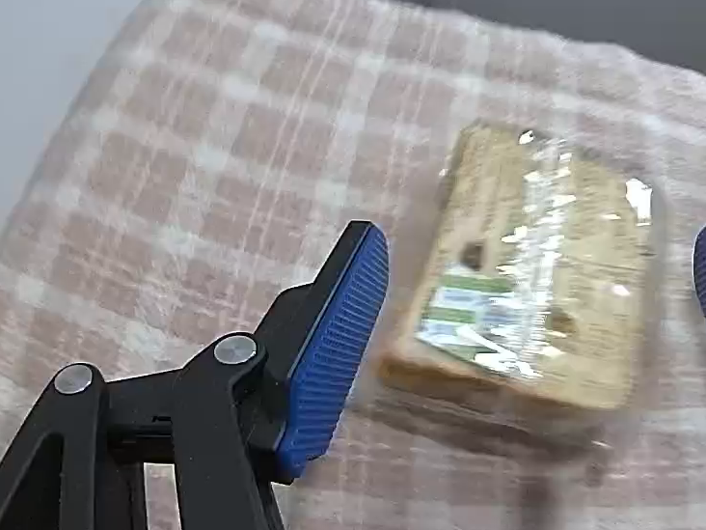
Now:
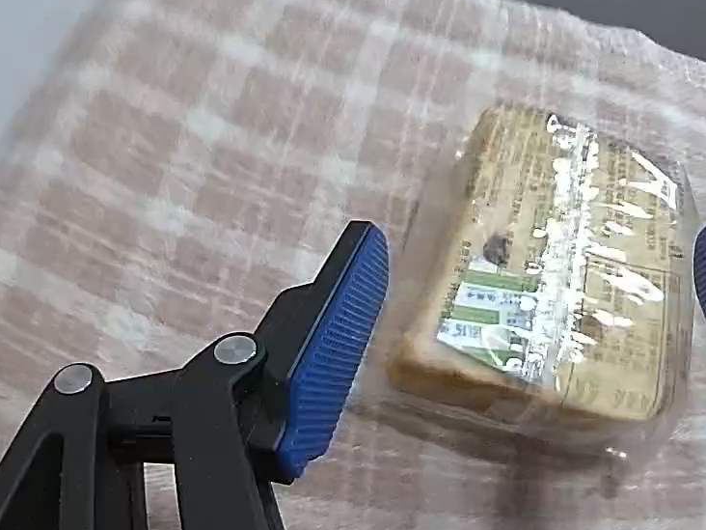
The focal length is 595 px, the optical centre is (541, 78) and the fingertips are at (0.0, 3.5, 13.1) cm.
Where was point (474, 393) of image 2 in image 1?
[453, 386]
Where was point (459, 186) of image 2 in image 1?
[440, 201]
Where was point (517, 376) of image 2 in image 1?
[491, 369]
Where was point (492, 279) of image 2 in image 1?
[468, 283]
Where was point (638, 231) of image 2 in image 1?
[608, 233]
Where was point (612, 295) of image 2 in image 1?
[582, 293]
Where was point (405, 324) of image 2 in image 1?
[390, 327]
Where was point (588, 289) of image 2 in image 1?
[558, 288]
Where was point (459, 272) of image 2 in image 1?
[438, 277]
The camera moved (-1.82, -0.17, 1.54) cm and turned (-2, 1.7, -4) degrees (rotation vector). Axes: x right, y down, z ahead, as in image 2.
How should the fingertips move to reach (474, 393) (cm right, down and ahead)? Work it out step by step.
Match in image 1: (453, 386)
Lens distortion: too large to triangulate
Depth: about 14.0 cm
Right of the camera: about -1.8 cm
Down from the camera: about 8.3 cm
From the fingertips = (right, down, depth) - fingertips = (-1.8, 8.3, 14.0) - (0.0, 3.5, 13.1) = (-1.8, 4.8, 0.9) cm
Between the fingers? no
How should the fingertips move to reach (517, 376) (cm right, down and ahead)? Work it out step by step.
Match in image 1: (491, 369)
Lens distortion: significant, but it mostly cancels in the depth
With the camera's turn undone = (491, 369) rotated by (2, -1.7, 4) degrees = (455, 340)
Parallax in x = 455 - 517 = -62 px
Pixels from centre = 455 - 541 = -86 px
Depth = (focal length * move right - pixels from centre * move ahead) / parallax = (595 * (-1.82) - (-86) * 1.54) / (-62) = (-1082.9 - (-132.44)) / (-62) = -950.46 / (-62) = 15.3 cm
Right of the camera: about -0.7 cm
Down from the camera: about 8.4 cm
From the fingertips = (right, down, depth) - fingertips = (-0.7, 8.4, 15.3) - (0.0, 3.5, 13.1) = (-0.7, 4.9, 2.2) cm
Between the fingers? no
